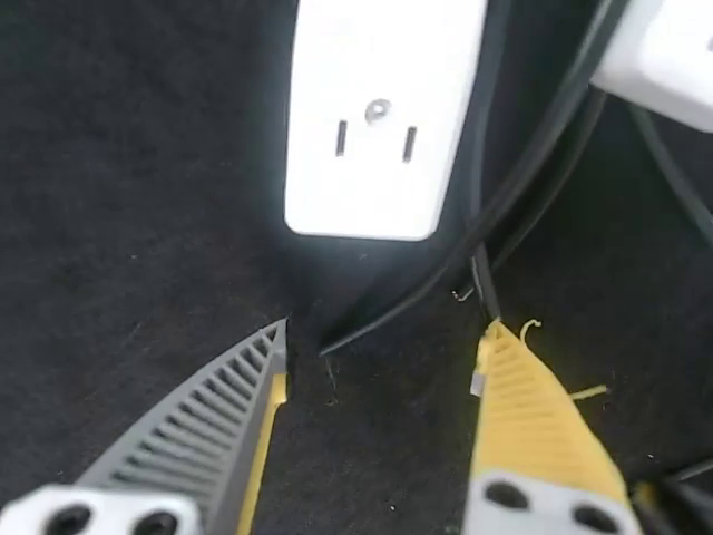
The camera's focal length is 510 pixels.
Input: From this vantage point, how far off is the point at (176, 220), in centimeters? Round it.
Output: 11 cm.
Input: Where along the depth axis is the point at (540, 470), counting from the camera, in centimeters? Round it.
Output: 8 cm.
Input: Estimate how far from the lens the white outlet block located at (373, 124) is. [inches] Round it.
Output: 3 in.
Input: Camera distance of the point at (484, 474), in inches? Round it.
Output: 3 in.
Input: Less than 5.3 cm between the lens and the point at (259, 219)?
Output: No.
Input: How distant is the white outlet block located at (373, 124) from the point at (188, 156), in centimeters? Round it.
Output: 4 cm.
